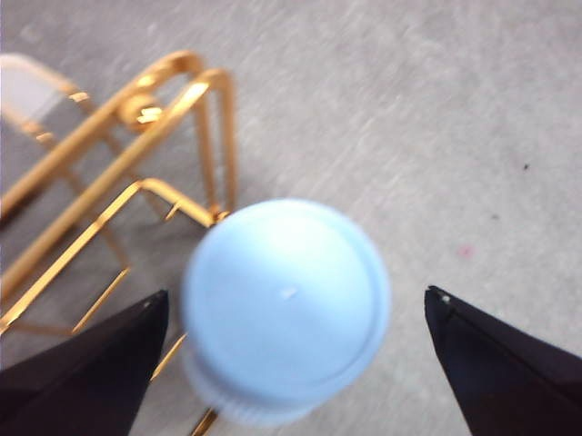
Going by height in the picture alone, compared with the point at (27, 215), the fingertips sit lower.
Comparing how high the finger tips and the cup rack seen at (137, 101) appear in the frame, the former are lower.
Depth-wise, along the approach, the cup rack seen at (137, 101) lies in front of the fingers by 0.059 meters.
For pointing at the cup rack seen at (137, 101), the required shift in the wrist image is up.
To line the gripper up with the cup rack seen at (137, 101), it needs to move 0.065 meters left.
